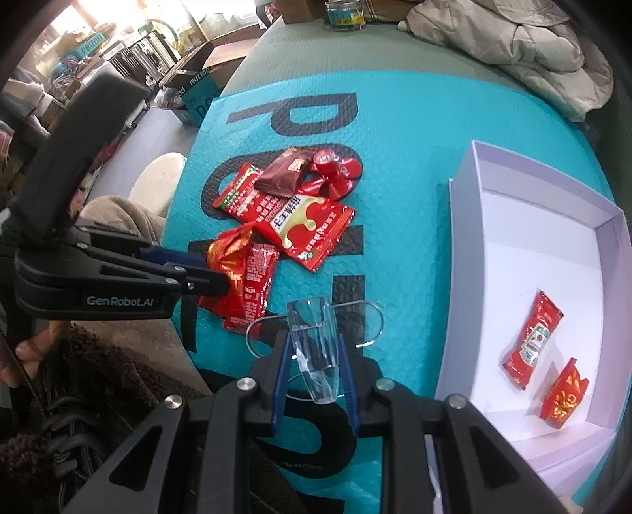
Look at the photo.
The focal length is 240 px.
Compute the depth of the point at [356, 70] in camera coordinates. About 25.1 cm.
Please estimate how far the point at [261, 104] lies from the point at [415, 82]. About 20.8 cm.
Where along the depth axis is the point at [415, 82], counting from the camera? About 22.3 cm.
